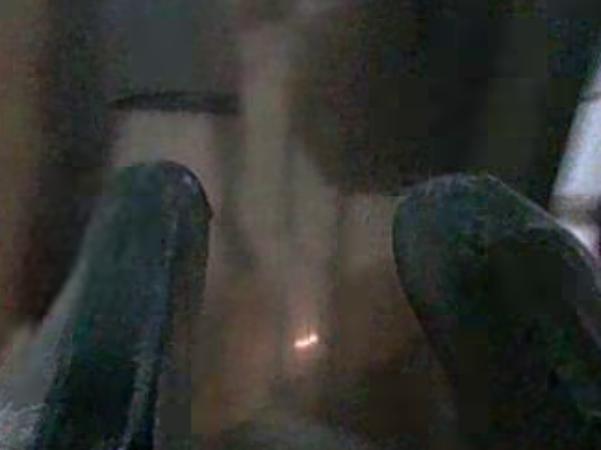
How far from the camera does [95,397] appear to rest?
0.061 meters

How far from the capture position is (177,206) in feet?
0.275

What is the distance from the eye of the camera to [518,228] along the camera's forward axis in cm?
8.3

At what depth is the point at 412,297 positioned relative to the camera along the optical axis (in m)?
0.096

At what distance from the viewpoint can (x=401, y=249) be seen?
0.102 m

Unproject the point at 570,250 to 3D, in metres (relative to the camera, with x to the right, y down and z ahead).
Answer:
(0.027, 0.002, 0.078)

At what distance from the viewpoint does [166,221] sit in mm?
79

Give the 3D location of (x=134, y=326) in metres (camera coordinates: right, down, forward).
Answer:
(-0.015, 0.009, 0.066)

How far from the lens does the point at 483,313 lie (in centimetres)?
7.9

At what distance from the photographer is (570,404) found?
6.7 cm

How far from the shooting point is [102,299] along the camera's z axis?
6.8 cm

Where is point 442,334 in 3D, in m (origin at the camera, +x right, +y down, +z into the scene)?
(0.016, 0.012, 0.089)
